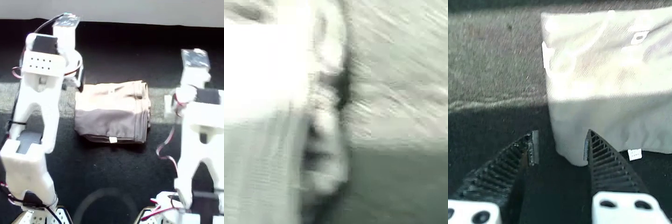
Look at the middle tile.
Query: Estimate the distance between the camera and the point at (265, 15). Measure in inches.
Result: 8.8 in.
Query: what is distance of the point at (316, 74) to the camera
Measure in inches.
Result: 8.7 in.
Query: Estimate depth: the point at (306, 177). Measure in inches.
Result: 8.7 in.
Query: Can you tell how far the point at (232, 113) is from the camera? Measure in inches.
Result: 8.8 in.
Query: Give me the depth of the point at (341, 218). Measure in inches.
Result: 8.6 in.
